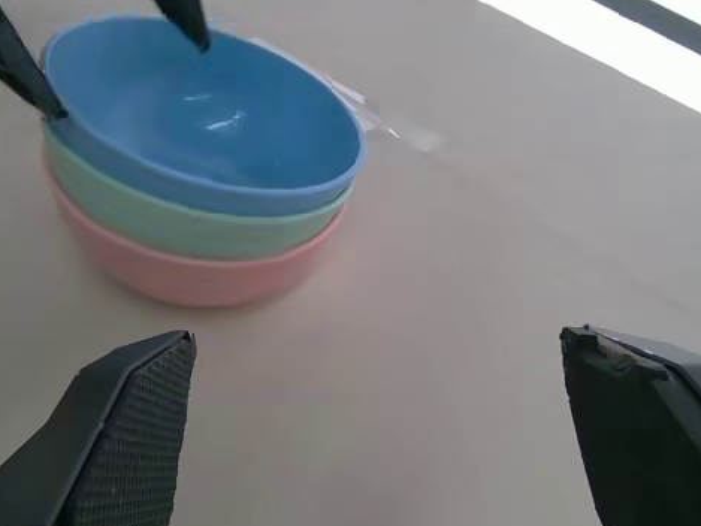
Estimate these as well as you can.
[request] Find a blue bowl. Give the pixel, then the depth in metres. Return JSON.
[reply] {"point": [199, 112], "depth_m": 0.31}
[request] Give the pixel coordinates of a pink bowl. Return JSON.
[reply] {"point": [190, 269]}
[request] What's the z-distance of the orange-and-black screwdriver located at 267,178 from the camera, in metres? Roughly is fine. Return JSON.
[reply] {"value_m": null}
[request] At what distance from the camera does point 381,73 appear, in metres? Roughly is fine. Return JSON.
[reply] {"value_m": 0.52}
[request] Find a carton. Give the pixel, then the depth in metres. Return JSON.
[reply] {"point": null, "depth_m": null}
